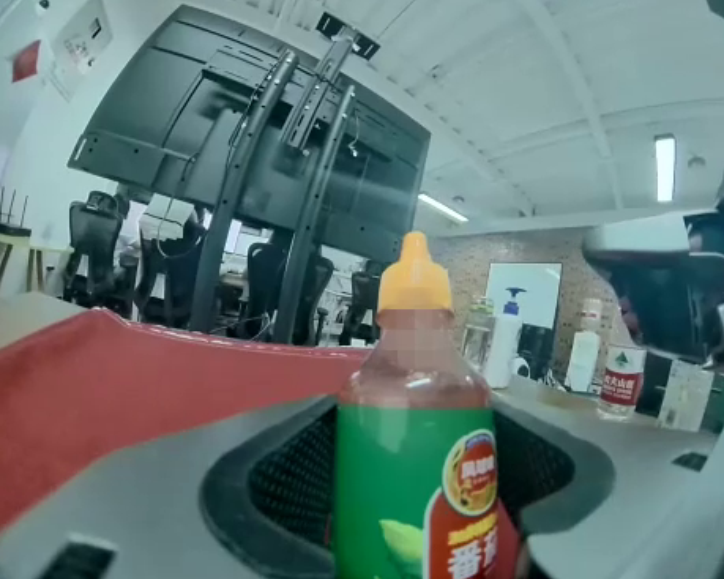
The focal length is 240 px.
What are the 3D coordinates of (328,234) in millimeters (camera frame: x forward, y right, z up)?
(793, -113, 183)

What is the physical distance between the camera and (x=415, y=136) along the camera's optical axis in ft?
3.19

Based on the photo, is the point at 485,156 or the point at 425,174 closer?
the point at 485,156

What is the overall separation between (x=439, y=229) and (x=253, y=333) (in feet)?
16.68

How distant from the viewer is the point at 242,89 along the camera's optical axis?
1.875 ft

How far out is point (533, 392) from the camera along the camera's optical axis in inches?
15.06

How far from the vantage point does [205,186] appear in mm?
598

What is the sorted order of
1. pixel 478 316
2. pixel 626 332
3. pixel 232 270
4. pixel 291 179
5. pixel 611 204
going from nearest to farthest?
pixel 626 332
pixel 478 316
pixel 291 179
pixel 232 270
pixel 611 204

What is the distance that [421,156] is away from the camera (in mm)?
998

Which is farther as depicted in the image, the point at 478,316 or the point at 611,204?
the point at 611,204

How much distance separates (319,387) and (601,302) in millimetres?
3884

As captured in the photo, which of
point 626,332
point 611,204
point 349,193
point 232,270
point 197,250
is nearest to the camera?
point 626,332

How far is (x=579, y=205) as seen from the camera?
3.02 m

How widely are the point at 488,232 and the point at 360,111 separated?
186.69 inches

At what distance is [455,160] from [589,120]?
1.98m

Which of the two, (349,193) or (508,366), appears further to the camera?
(349,193)

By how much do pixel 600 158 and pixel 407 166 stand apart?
3109 mm

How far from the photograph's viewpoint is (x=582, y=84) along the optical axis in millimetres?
1047

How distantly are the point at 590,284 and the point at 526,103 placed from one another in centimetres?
284.6

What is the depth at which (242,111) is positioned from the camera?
606 millimetres

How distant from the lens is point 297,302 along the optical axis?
67.0cm

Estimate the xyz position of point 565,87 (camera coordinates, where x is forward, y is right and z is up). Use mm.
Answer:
(1266, 1779, 1901)

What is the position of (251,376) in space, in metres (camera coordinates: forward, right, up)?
(0.327, -0.159, -0.122)
